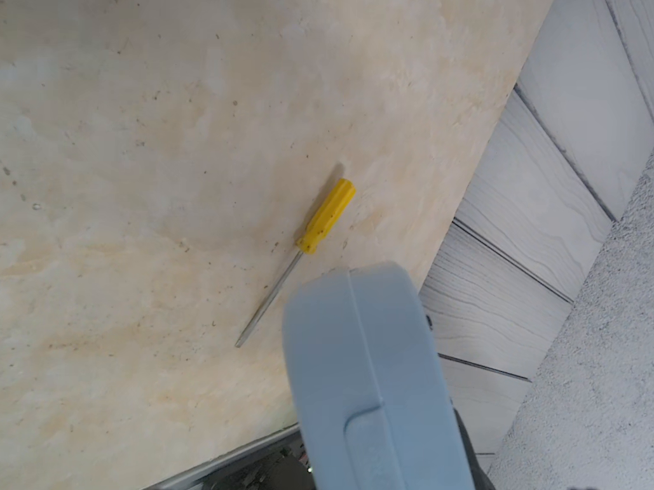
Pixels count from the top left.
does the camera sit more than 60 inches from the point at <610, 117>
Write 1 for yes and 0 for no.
0
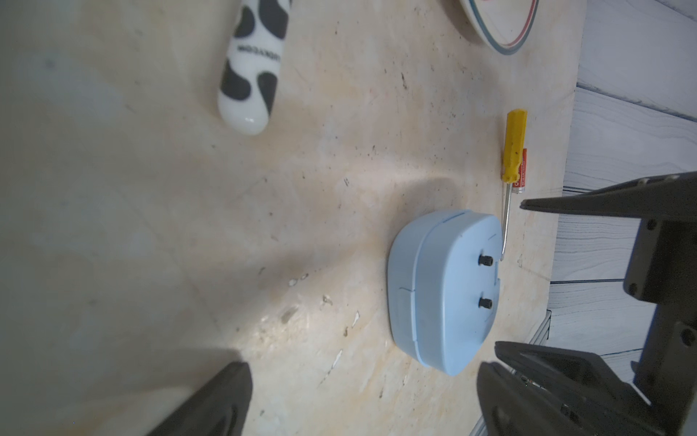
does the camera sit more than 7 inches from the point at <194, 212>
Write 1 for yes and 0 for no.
0
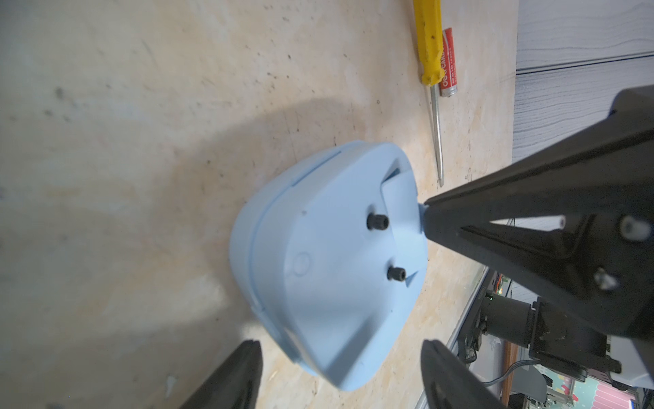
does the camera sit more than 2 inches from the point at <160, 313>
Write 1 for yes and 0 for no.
1
